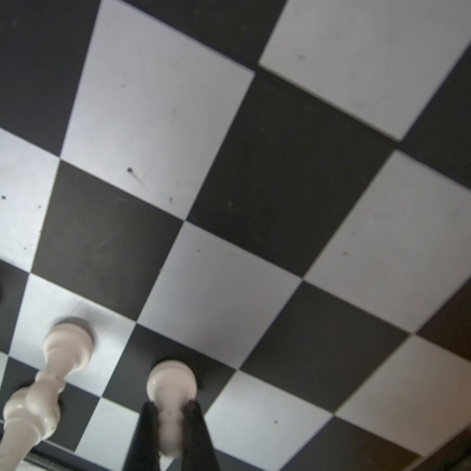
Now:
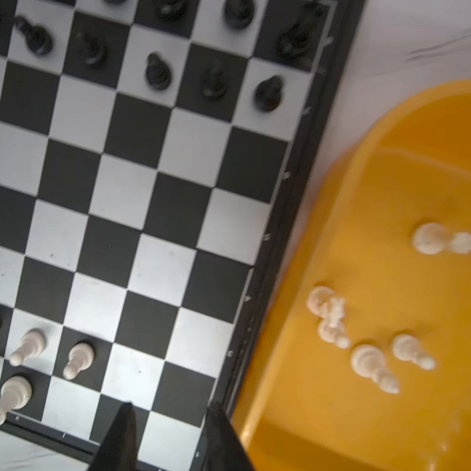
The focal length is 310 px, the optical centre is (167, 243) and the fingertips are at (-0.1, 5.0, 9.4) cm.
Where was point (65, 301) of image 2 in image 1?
[149, 277]
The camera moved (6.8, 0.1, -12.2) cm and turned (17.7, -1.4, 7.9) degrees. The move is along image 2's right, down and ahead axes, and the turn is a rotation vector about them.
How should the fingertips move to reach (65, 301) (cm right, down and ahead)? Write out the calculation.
Same point in image 1: (149, 277)
Lens distortion: small
With the camera's turn undone = (149, 277) rotated by (-17.7, 1.4, -7.9) degrees = (168, 382)
Disparity in x = 168 - 65 = 103 px
Pixels from centre = 168 - 167 = 1 px
Depth = (focal length × move right - pixels from centre × move ahead) / disparity = (310 × 6.8 - 1 × (-12.2)) / 103 = (2108 - (-12.2)) / 103 = 2120.2 / 103 = 20.6 cm
Right of the camera ≈ -6.8 cm
Down from the camera ≈ 3.6 cm
From the fingertips = (right, down, depth) - fingertips = (-6.8, 3.6, 20.6) - (-0.1, 5.0, 9.4) = (-6.7, -1.4, 11.2) cm
Between the fingers? no
